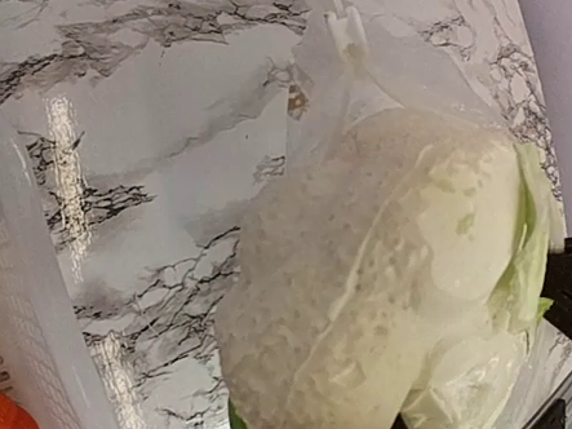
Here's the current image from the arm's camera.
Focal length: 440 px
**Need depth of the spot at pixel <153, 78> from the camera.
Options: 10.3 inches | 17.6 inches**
10.3 inches

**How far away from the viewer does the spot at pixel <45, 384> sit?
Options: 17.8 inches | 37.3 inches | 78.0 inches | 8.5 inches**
8.5 inches

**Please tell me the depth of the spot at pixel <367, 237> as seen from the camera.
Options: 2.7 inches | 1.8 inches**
2.7 inches

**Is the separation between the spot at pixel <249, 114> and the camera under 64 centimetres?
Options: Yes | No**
Yes

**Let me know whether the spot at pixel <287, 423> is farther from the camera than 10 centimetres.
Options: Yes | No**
No

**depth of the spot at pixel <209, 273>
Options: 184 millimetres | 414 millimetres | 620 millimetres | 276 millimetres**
276 millimetres

